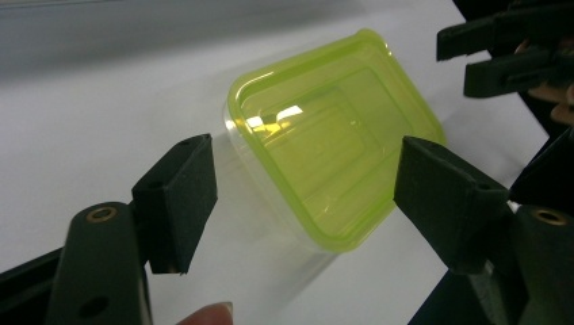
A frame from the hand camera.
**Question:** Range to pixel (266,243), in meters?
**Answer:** about 0.186 meters

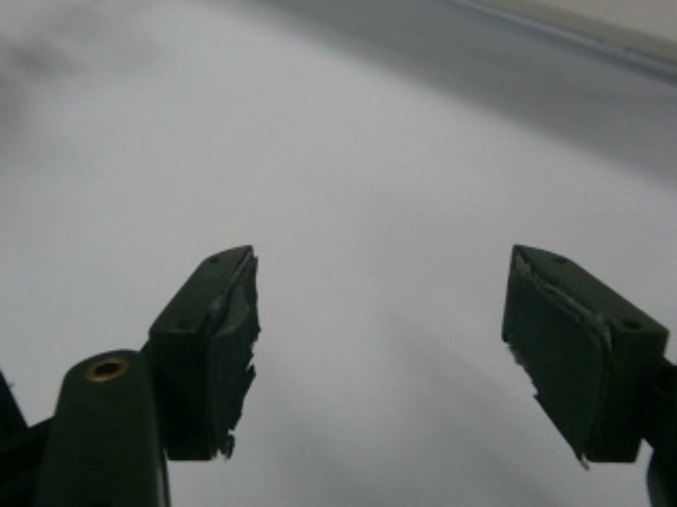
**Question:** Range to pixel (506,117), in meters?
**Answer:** about 0.199 meters

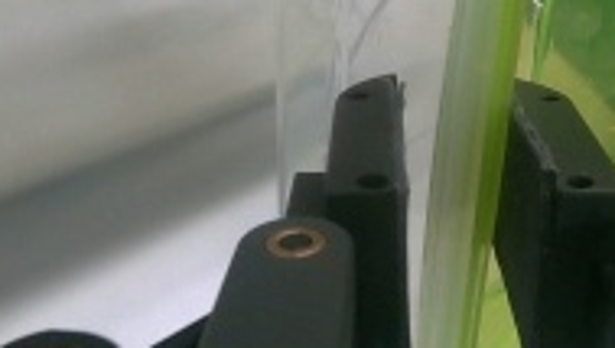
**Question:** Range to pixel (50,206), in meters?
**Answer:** about 0.308 meters

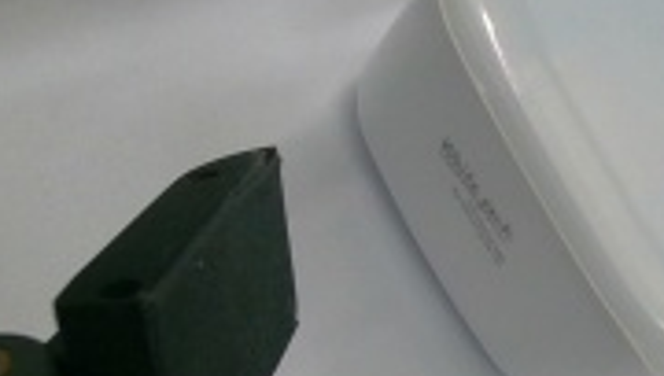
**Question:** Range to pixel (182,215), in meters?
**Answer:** about 0.091 meters

